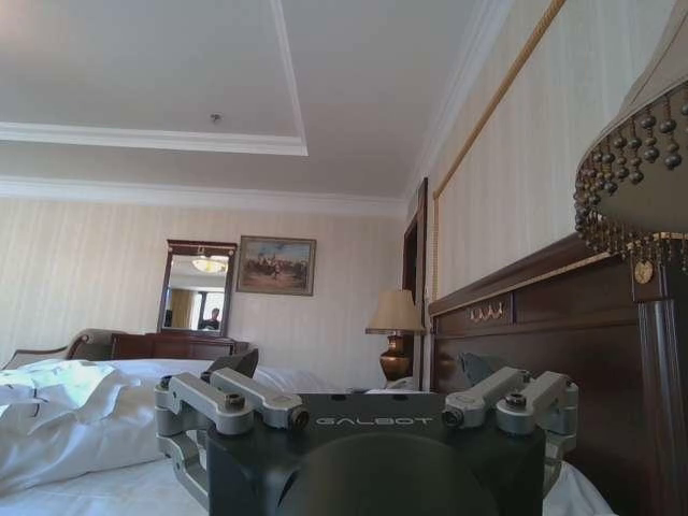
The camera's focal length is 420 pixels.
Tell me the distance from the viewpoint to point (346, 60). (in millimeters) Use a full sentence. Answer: Point (346, 60) sits 2412 millimeters from the camera.
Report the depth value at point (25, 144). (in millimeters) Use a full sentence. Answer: Looking through the camera, point (25, 144) is about 3713 millimeters away.
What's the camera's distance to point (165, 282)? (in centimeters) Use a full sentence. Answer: The estimated depth of point (165, 282) from the camera is 432.0 centimeters.
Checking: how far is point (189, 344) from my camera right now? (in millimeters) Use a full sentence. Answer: Point (189, 344) has a depth from the camera of 3786 millimeters.
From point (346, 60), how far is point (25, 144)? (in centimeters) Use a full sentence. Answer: The distance separating point (346, 60) and point (25, 144) is roughly 312.1 centimeters.
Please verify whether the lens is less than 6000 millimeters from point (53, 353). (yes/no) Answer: Yes
